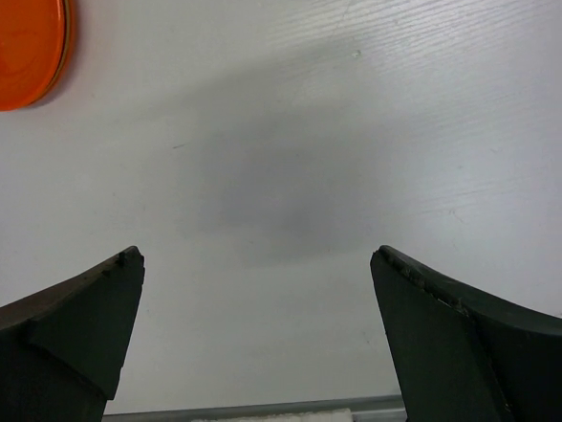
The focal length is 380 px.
the orange plate @ (6, 5) left/right of gripper: Left.
gripper advance to level with the orange plate @ (6, 5): 8.2 in.
